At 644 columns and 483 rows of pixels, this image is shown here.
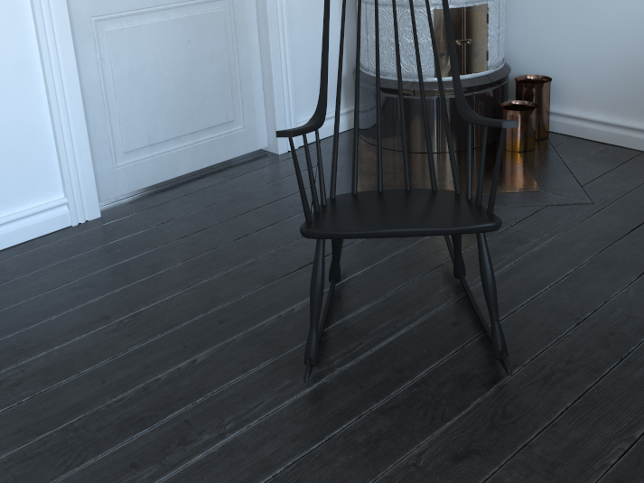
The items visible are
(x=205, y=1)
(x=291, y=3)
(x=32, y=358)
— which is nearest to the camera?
(x=32, y=358)

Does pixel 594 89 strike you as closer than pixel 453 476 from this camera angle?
No

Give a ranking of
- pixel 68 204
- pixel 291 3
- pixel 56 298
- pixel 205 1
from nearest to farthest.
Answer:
pixel 56 298 < pixel 68 204 < pixel 205 1 < pixel 291 3

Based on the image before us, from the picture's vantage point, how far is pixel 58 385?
7.19 ft

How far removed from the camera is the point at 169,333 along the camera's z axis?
2.39m

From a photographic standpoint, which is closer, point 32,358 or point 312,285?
point 312,285

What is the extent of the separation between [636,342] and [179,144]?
81.5 inches

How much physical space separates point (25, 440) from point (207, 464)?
469 mm

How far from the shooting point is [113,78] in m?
3.15

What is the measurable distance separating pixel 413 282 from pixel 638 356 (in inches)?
28.3

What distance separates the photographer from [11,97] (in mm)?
2845

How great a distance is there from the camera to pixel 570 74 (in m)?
3.66

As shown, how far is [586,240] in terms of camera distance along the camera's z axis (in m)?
2.76

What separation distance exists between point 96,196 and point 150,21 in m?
0.74

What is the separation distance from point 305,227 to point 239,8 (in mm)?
1759

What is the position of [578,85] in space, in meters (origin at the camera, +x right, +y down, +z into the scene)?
(1.21, -0.73, 3.65)

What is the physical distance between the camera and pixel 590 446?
72.5 inches

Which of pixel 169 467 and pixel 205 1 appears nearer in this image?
pixel 169 467

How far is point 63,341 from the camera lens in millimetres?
2387

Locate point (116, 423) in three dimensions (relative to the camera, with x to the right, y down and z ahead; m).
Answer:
(-0.50, 0.44, 2.03)

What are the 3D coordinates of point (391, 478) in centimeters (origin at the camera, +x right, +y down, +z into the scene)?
(15, 51, 180)

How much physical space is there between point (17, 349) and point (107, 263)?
1.77ft

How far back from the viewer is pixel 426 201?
226 cm
